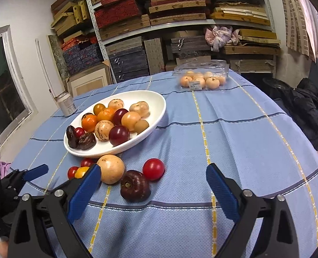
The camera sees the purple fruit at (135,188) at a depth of 15 cm.
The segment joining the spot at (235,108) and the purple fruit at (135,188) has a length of 27 cm.
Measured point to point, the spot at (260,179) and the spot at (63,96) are 62 cm apart.
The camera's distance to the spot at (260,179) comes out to 14 cm.
